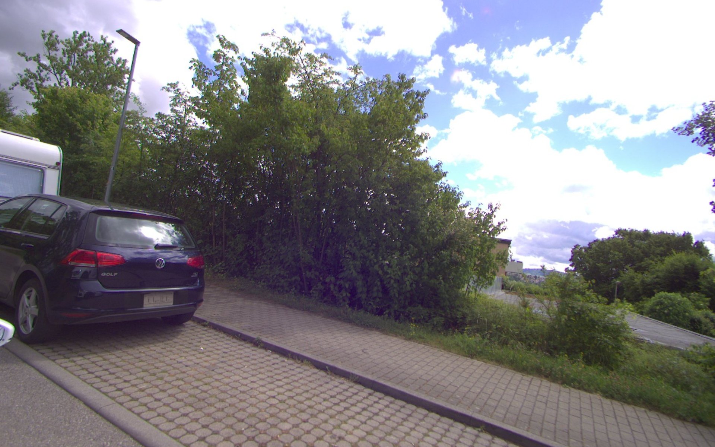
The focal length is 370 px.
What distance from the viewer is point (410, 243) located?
707 centimetres

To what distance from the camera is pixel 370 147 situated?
23.7 feet

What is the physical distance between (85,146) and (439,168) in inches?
456

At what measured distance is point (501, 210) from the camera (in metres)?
7.57

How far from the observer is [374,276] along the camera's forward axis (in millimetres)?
7434

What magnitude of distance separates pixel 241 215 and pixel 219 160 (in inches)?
59.1

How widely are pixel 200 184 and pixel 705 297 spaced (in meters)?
40.9

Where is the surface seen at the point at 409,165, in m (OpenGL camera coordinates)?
(0.95, 1.24, -6.97)

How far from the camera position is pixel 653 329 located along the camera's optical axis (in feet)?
35.4

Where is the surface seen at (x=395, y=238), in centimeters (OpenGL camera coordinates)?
(75, -10, -752)

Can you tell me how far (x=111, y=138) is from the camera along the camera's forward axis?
12722 millimetres

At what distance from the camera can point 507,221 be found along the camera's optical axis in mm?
7481

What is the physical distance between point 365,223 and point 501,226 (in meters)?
2.77

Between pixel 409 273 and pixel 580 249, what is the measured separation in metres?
52.7

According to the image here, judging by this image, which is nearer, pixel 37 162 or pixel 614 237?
pixel 37 162

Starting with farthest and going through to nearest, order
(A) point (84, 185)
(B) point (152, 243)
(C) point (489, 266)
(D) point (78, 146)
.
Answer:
(D) point (78, 146) → (A) point (84, 185) → (C) point (489, 266) → (B) point (152, 243)

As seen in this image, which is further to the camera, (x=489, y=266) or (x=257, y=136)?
(x=257, y=136)

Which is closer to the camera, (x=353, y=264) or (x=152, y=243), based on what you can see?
(x=152, y=243)

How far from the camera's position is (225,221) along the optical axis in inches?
377

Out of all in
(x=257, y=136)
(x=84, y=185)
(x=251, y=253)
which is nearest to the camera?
(x=257, y=136)

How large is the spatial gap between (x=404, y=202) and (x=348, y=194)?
1.16 m

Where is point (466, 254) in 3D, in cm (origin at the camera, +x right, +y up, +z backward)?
(199, -38, -679)

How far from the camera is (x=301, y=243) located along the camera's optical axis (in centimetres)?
786
